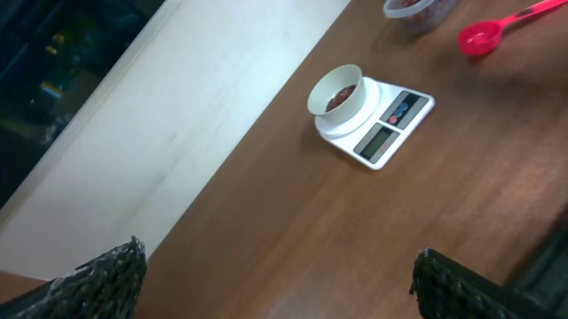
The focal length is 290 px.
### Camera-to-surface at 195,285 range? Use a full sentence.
In camera coordinates, the surface at 195,285 has a depth of 654 millimeters.

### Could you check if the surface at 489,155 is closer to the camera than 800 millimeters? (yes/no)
yes

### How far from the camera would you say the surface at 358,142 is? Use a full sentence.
As far as I can tell, the surface at 358,142 is 521 millimeters from the camera.

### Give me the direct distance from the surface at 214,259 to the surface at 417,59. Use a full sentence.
The straight-line distance between the surface at 214,259 and the surface at 417,59 is 611 millimeters.

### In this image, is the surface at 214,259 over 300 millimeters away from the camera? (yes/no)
yes

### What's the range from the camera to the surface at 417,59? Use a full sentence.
In this image, the depth of the surface at 417,59 is roughly 565 millimeters.

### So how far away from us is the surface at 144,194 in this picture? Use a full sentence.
The surface at 144,194 sits 836 millimeters from the camera.

